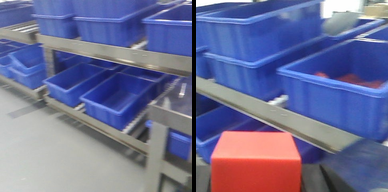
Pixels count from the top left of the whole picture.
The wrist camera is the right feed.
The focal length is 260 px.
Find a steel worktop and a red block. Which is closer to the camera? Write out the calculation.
Steel worktop: pixel (371, 158), depth ≈ 65.3 cm
Red block: pixel (255, 184), depth ≈ 10.2 cm
Depths: 10.2 < 65.3
Answer: red block
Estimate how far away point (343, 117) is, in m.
0.785
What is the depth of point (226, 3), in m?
1.626
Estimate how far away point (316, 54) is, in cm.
100.4
